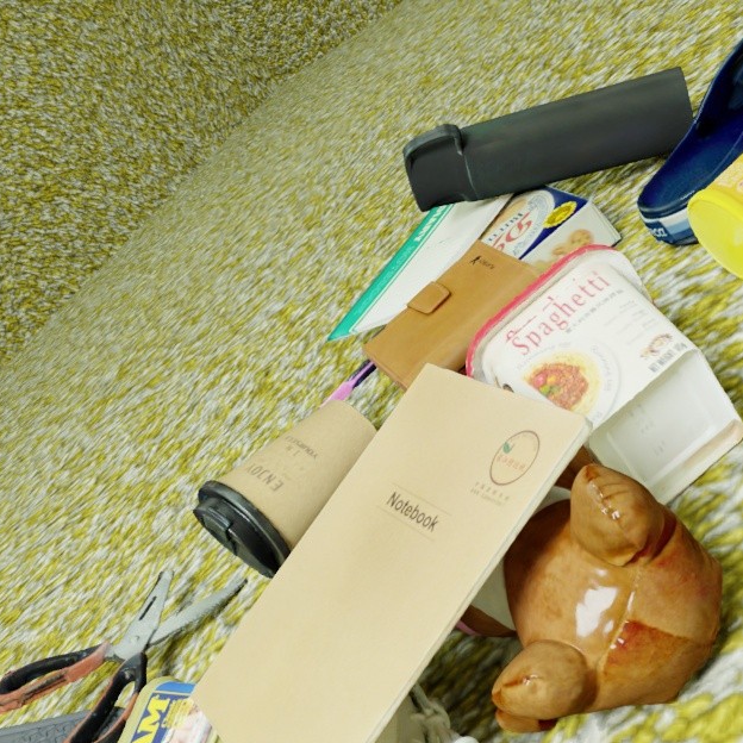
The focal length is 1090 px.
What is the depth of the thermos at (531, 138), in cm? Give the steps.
Opposite edges: (408, 177), (690, 105)
Real size parallel to the image plane ≈ 24.6 cm
Apparent size = √((690 − 408)² + (177 − 105)²) = 291 px
Depth = focal length × real size ÷ apparent size = 1090 × 24.6 ÷ 291 = 92.1 cm
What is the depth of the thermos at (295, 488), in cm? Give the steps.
Opposite edges: (345, 401), (233, 554)
Real size parallel to the image plane ≈ 14.2 cm
Apparent size = √((345 − 233)² + (554 − 401)²) = 190 px
Depth = focal length × real size ÷ apparent size = 1090 × 14.2 ÷ 190 = 81.5 cm
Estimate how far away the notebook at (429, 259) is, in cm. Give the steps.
Opposite edges: (327, 339), (510, 196)
Real size parallel to the image plane ≈ 21.3 cm
Apparent size = √((510 − 327)² + (339 − 196)²) = 232 px
Depth = focal length × real size ÷ apparent size = 1090 × 21.3 ÷ 232 = 100.1 cm
